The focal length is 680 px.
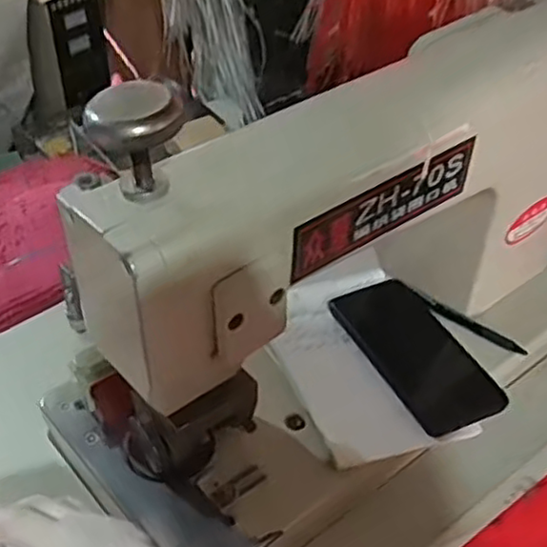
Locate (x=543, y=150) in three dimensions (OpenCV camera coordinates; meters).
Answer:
(0.245, -0.109, 0.692)

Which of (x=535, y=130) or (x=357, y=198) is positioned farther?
(x=535, y=130)

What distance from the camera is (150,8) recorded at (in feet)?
6.468

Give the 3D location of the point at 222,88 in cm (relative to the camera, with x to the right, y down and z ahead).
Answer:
(-13.0, -43.4, 170.3)

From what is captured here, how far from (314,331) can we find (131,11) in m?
1.651

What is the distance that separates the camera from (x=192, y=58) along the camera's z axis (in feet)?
5.768

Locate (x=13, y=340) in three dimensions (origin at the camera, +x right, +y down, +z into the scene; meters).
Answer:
(-0.265, 0.068, 0.664)

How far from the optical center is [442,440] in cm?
55.5

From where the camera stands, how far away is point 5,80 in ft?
5.334

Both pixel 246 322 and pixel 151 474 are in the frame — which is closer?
pixel 246 322

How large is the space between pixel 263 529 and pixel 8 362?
32.8 centimetres

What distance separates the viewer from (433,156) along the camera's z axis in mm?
485

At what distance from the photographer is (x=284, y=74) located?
153.0 cm

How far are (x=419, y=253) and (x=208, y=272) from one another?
32.9 centimetres

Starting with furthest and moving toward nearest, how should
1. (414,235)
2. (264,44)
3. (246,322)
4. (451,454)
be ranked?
(264,44) > (414,235) > (451,454) > (246,322)

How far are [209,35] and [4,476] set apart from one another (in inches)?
50.99

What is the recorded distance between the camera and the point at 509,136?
71.9 centimetres

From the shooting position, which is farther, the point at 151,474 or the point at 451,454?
the point at 451,454

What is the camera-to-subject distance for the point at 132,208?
374 millimetres

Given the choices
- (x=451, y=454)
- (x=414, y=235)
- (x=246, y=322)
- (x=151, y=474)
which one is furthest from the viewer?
(x=414, y=235)

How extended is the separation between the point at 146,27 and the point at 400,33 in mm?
1081

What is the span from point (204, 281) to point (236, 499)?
0.665 ft

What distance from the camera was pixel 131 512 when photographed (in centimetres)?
49.4
